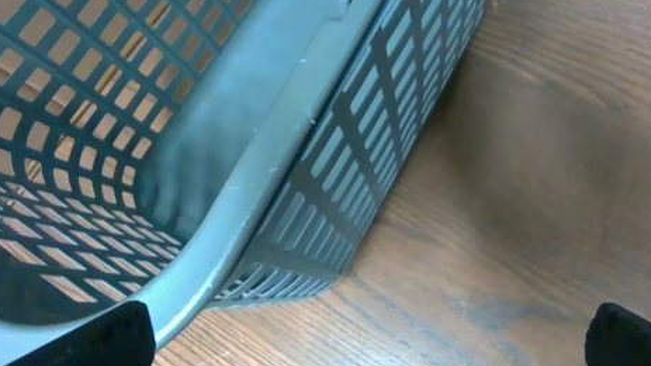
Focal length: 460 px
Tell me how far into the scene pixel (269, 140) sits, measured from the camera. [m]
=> It's about 0.146 m away.
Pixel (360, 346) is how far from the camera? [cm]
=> About 38.1 cm from the camera.
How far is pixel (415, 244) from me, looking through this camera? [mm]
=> That's 394 mm.
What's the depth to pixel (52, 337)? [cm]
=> Maybe 14.3 cm.
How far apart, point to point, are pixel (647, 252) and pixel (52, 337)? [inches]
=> Roughly 15.3 in in a straight line.
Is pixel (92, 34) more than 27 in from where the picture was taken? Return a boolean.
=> False
